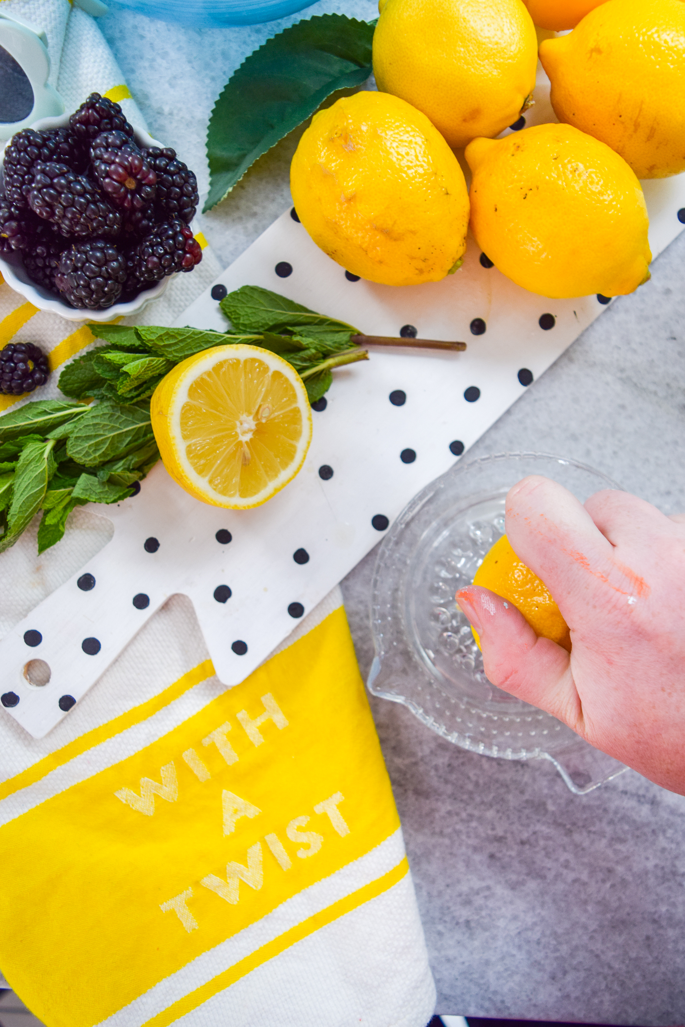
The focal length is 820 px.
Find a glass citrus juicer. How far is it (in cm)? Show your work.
Location: (442, 628)
Edges: (445, 474), (488, 755)
Size in the image = sqrt((488 - 445)^2 + (755 - 474)^2) = 284 px
Actual size: about 12.4 cm
Depth = focal length * actual size / size in the image = 820 * 12.4 / 284 = 35.8 cm
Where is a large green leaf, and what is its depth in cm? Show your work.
Location: (282, 93)
Edges: (204, 205), (354, 18)
Size in the image = sqrt((354 - 204)^2 + (205 - 18)^2) = 240 px
Actual size: about 9.9 cm
Depth = focal length * actual size / size in the image = 820 * 9.9 / 240 = 33.8 cm
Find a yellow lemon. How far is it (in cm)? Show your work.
Location: (381, 190)
Edges: (325, 110), (441, 276)
Size in the image = sqrt((441 - 325)^2 + (276 - 110)^2) = 203 px
Actual size: about 7.3 cm
Depth = focal length * actual size / size in the image = 820 * 7.3 / 203 = 29.5 cm
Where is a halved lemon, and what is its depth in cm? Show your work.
Location: (232, 425)
Edges: (216, 347), (249, 505)
Size in the image = sqrt((249 - 216)^2 + (505 - 347)^2) = 161 px
Actual size: about 6.2 cm
Depth = focal length * actual size / size in the image = 820 * 6.2 / 161 = 31.6 cm
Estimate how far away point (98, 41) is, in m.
0.34
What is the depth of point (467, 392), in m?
0.35
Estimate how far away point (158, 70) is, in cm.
35.6
